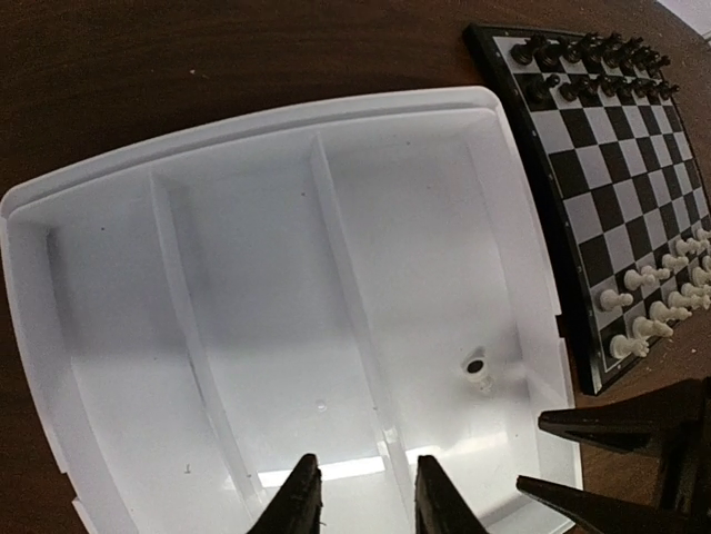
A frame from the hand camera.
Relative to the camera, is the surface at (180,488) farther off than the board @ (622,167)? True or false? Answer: False.
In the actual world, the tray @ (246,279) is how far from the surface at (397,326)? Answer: Going straight from the tray @ (246,279) to the surface at (397,326) covers 0.084 m.
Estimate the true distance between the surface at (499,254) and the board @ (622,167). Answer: The direct distance between the surface at (499,254) and the board @ (622,167) works out to 0.150 m.
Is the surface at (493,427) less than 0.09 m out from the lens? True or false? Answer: False.
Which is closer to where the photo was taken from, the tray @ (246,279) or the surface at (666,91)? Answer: In the comparison between the tray @ (246,279) and the surface at (666,91), the closer to the camera is the tray @ (246,279).
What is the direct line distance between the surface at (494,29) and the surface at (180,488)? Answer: The distance separating the surface at (494,29) and the surface at (180,488) is roughly 0.361 m.
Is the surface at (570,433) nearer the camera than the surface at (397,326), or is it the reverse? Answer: Looking at the surface at (570,433) and the surface at (397,326), the camera sits closer to the surface at (570,433).
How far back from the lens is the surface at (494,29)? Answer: The distance from the camera to the surface at (494,29) is 0.223 m.
